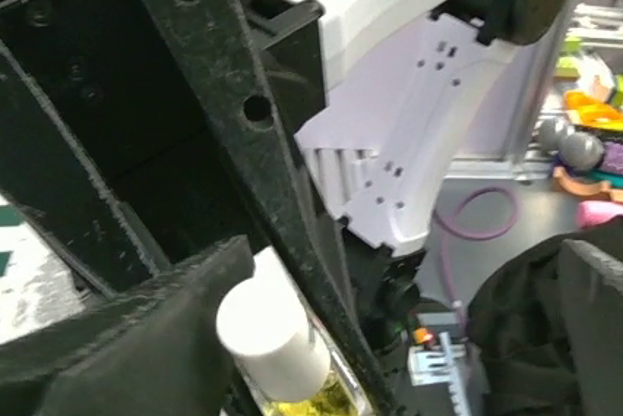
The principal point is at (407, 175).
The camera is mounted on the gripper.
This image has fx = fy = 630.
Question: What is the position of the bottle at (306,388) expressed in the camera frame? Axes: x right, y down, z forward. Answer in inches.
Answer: (-0.8, 1.7, 5.1)

